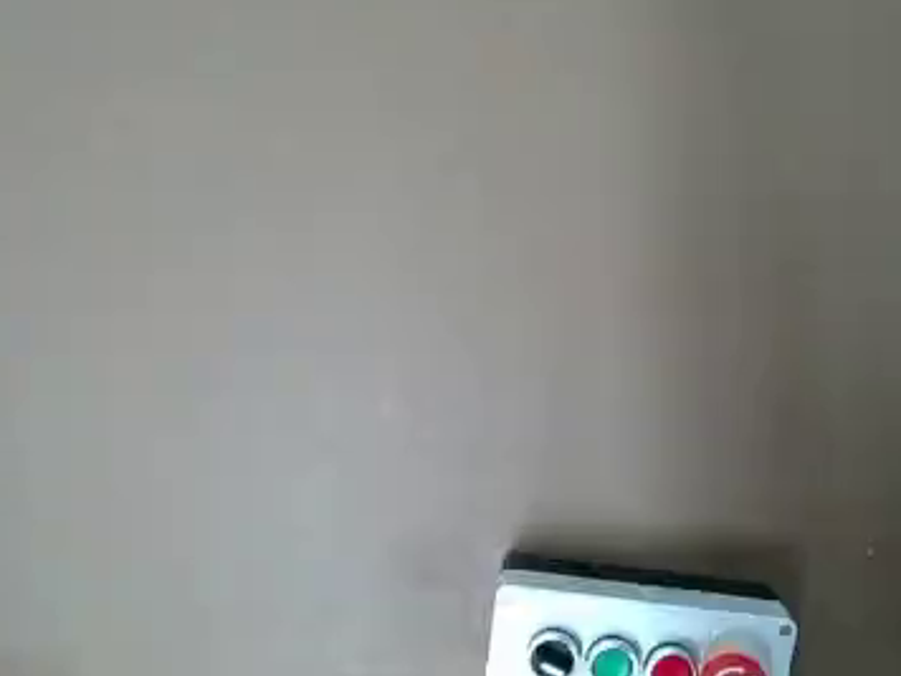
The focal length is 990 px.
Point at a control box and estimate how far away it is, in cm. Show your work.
Pixel: (641, 659)
Edges: (491, 626), (792, 666)
Size in pixels = sqrt((792 - 491)**2 + (666 - 626)**2) = 304 px
Real size ~ 17.0 cm
Depth = focal length * real size / size in pixels = 990 * 17.0 / 304 = 55.4 cm
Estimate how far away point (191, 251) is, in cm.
57.6
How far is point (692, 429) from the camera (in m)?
0.598
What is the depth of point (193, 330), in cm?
58.4
